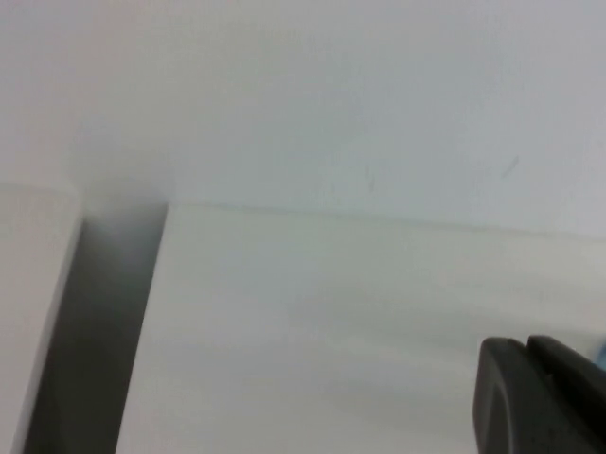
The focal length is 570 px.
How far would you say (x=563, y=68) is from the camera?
0.497 m

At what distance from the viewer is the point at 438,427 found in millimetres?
426

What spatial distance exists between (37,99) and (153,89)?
0.112 meters

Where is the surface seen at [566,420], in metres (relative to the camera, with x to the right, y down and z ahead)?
(0.037, 0.025, 0.081)

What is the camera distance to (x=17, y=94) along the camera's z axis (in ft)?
1.769

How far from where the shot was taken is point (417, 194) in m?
0.582

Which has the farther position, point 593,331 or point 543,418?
point 593,331

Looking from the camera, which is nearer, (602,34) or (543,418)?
(543,418)

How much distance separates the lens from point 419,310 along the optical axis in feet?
1.674

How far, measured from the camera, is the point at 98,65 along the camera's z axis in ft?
1.703

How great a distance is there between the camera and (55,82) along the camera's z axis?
53.1cm

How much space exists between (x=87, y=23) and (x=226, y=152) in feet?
0.537

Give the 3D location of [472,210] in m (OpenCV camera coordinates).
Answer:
(0.177, -0.030, 0.592)

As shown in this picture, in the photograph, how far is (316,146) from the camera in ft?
1.819

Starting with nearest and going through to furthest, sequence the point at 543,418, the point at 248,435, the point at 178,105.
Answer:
the point at 543,418 → the point at 248,435 → the point at 178,105

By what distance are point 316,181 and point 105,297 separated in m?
0.312

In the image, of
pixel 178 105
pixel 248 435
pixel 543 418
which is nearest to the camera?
pixel 543 418

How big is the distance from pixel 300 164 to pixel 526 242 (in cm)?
25.7

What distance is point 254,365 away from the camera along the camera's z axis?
0.439m

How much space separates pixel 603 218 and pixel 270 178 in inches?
13.53

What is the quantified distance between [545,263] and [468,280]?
0.323 ft

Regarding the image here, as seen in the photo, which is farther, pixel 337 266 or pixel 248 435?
pixel 337 266

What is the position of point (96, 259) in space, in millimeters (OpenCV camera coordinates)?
(-234, 23, 665)
